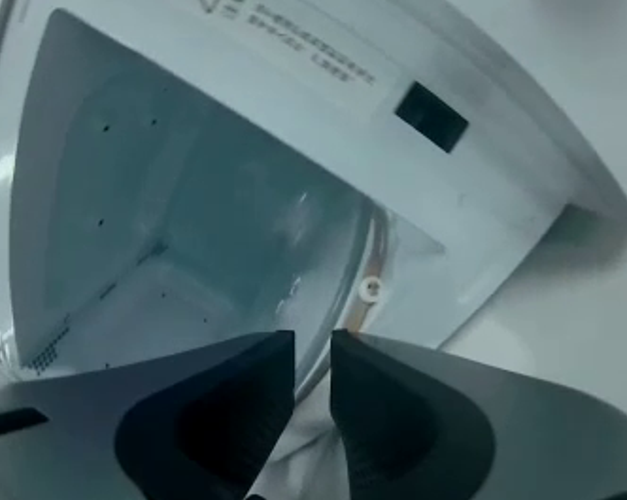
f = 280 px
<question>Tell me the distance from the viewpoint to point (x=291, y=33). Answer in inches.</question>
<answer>Its depth is about 2.6 in.</answer>
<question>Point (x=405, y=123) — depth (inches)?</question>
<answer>It's roughly 3.1 in from the lens.</answer>
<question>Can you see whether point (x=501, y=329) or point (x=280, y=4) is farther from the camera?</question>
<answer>Point (x=501, y=329) is further.</answer>
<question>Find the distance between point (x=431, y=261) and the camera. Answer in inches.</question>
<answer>It's 4.2 in away.</answer>
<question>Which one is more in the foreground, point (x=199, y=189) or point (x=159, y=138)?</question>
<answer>The nearer one is point (x=159, y=138).</answer>
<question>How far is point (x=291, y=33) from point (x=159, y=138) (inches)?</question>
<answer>The distance is about 9.8 in.</answer>
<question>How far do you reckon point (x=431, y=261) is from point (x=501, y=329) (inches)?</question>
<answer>approx 1.9 in</answer>
